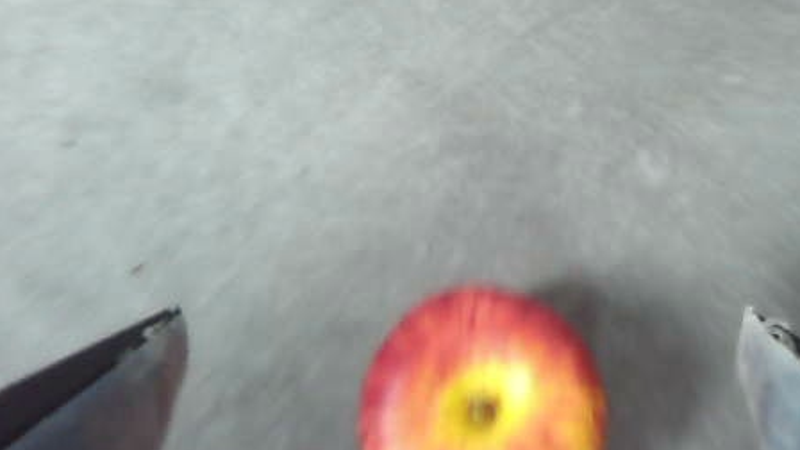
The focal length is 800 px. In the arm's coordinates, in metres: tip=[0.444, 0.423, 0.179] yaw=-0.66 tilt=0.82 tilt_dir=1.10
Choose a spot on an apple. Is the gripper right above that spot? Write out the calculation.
Apple: pixel (481, 427)
Going straight down, the gripper lands at: (540, 406)
Gap right in the picture ~ -0.016 m
Gap up in the picture ~ -0.006 m
Picture right, in the arm's axes = (cos(yaw), sin(yaw)) = (cos(-0.66), sin(-0.66)) = (0.790, -0.613)
Picture up, in the arm's axes = (-sin(yaw), cos(yaw)) = (0.613, 0.790)
Move = gap right * picture right + gap up * picture up = -0.016 * (0.790, -0.613) + (-0.006) * (0.613, 0.790) = (-0.016, 0.005) m
Target = tip + move = (0.444, 0.423) + (-0.016, 0.005) = (0.428, 0.428) m
Length of the move = sqrt((-0.016)**2 + 0.005**2) = 0.017 m
Lined up (within 0.02 m)? 0.017 < 0.02, so yes
